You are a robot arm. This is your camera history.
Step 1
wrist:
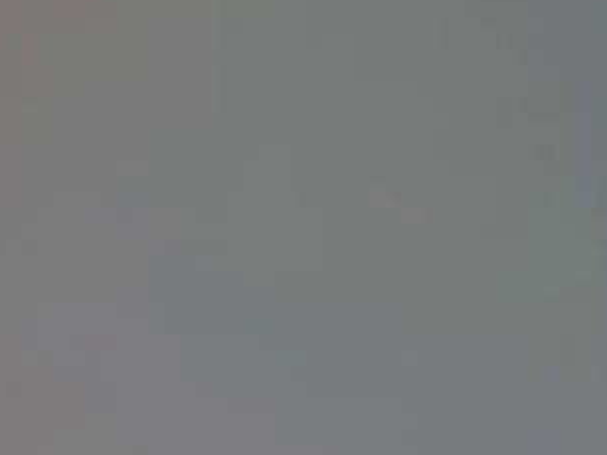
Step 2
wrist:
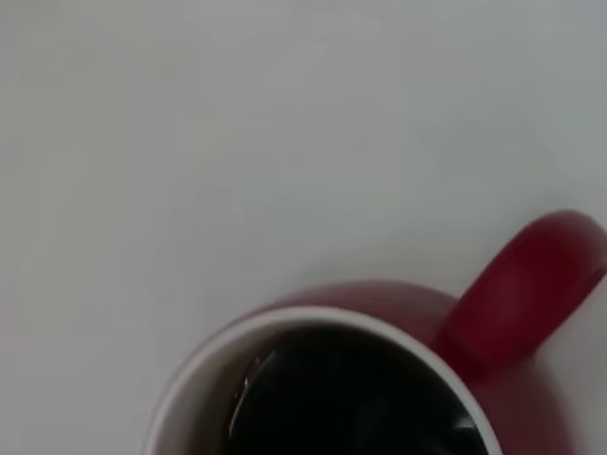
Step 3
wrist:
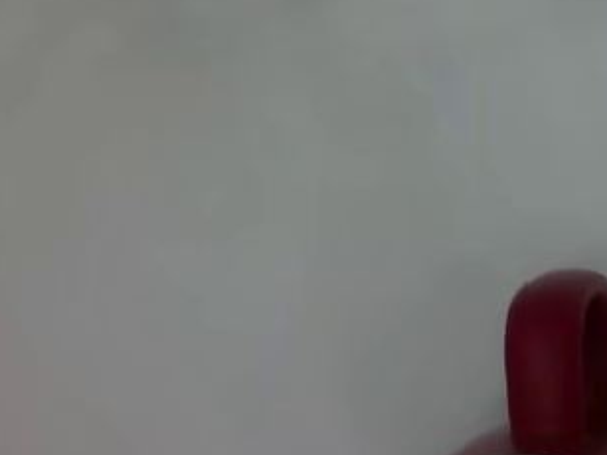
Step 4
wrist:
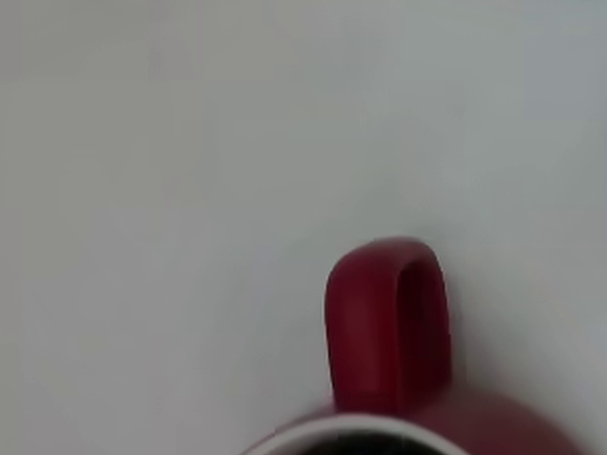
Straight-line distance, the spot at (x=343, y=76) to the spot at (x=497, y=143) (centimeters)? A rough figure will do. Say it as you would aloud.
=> five centimetres
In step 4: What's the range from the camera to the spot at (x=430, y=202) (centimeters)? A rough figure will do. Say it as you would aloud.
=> thirty-three centimetres
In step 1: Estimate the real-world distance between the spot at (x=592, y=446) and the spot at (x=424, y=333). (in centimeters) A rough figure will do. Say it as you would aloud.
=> eleven centimetres
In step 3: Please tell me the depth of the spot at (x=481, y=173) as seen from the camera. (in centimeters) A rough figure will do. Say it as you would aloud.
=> thirty-four centimetres
